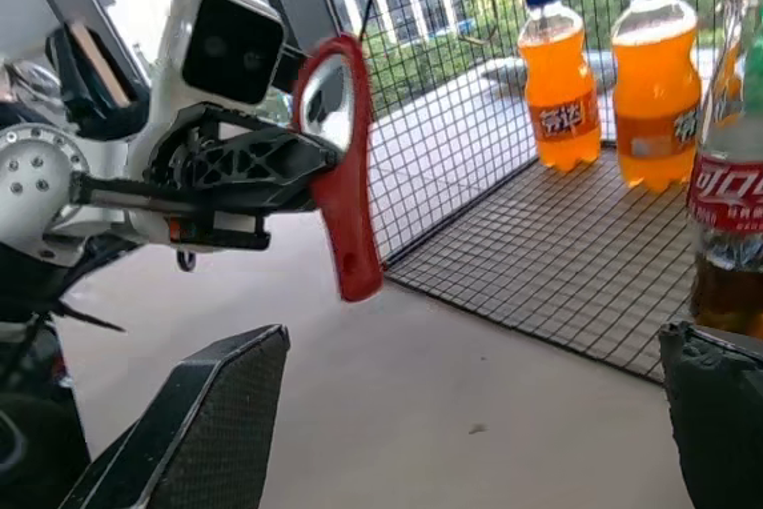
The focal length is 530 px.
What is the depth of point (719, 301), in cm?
25.8
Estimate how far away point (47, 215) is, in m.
0.284
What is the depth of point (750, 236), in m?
0.227
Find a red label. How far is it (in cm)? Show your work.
Pixel: (733, 196)
Opposite edges: (756, 163), (760, 231)
Span in the image = √((760 - 756)² + (231 - 163)²) = 68 px
Actual span ≈ 2.9 cm
Depth = focal length × actual span / span in the image = 530 × 2.9 / 68 = 22.6 cm
